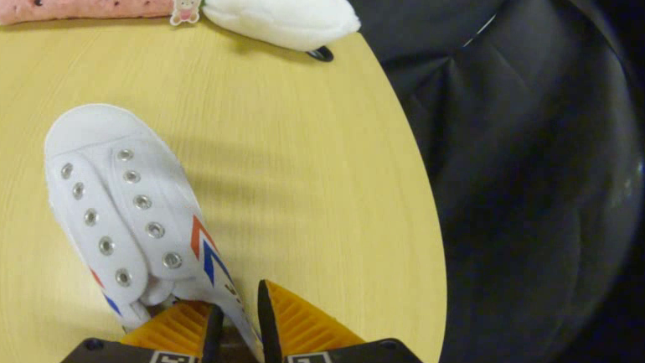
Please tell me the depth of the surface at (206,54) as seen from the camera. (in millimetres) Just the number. 248
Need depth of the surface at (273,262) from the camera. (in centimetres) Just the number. 17.8
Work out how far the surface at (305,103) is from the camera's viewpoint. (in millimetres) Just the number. 287
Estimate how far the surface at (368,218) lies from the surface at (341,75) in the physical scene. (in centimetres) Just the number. 24.3
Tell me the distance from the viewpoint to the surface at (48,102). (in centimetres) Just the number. 12.5
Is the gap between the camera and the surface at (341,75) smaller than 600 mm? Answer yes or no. Yes.
